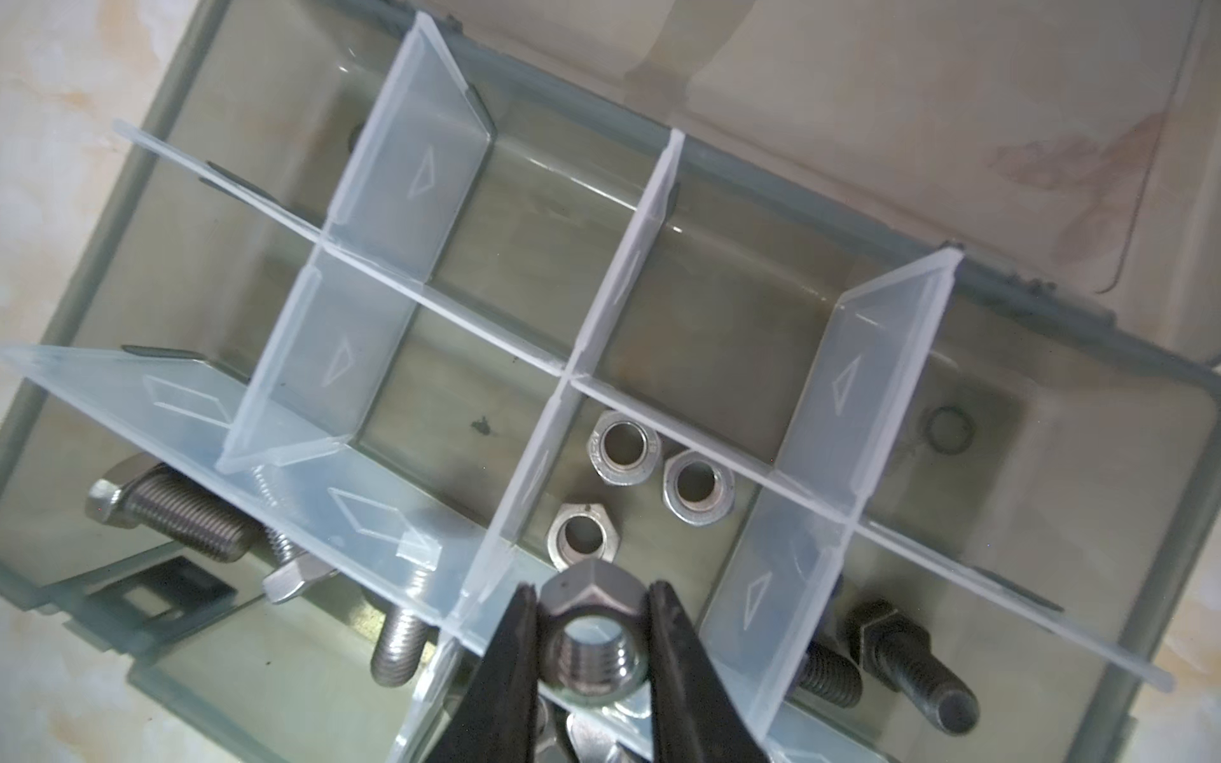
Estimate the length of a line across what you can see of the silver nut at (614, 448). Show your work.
Actual span ~ 2.5 cm
Edge pixels: (589, 435), (654, 469)
Span in the image = sqrt((654 - 589)**2 + (469 - 435)**2) = 73 px
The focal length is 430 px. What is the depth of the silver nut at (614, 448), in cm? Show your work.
Depth = focal length * actual span / span in the image = 430 * 2.5 / 73 = 14.7 cm
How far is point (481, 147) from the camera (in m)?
0.160
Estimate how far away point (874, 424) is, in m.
0.099
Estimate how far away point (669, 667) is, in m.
0.069
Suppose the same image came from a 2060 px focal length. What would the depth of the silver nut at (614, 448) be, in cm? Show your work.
Depth = focal length * actual span / span in the image = 2060 * 2.5 / 73 = 70.5 cm
